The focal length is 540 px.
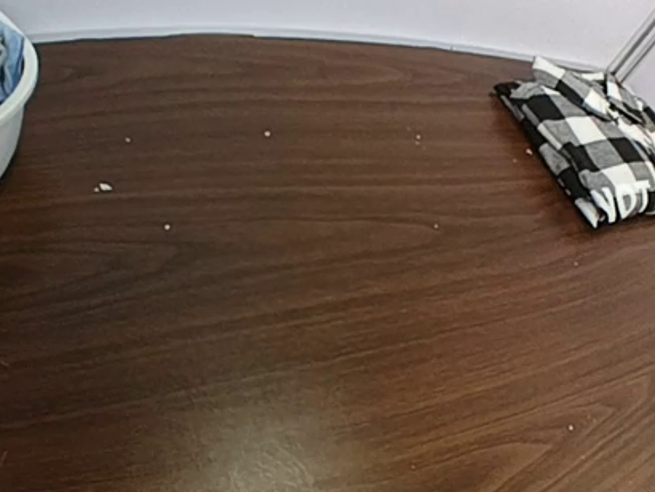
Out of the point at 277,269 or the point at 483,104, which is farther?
the point at 483,104

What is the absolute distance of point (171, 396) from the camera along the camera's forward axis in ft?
0.951

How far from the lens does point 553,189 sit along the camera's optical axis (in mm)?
511

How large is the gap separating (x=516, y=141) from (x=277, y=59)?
25.9 centimetres

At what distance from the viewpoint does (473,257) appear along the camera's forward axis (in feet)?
1.386

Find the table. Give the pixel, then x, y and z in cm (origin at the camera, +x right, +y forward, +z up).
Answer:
(310, 309), at (-1.1, 35.0, -4.1)

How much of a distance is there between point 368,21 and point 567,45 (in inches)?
13.36

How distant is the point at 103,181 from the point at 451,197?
0.282 meters

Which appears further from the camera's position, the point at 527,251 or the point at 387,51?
the point at 387,51

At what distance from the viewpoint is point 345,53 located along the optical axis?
526 mm

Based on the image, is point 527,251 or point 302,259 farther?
point 527,251

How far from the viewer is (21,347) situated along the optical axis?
27.4 centimetres

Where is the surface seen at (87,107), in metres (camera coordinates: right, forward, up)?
(-0.189, 0.386, 0.110)

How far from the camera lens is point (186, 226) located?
0.356 meters

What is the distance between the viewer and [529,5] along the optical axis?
618mm

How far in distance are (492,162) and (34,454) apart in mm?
451

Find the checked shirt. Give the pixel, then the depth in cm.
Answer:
[606, 149], 51.4 cm

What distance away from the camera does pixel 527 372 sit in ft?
1.233

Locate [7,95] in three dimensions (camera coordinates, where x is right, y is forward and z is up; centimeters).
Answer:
(-20.1, 28.9, 9.6)
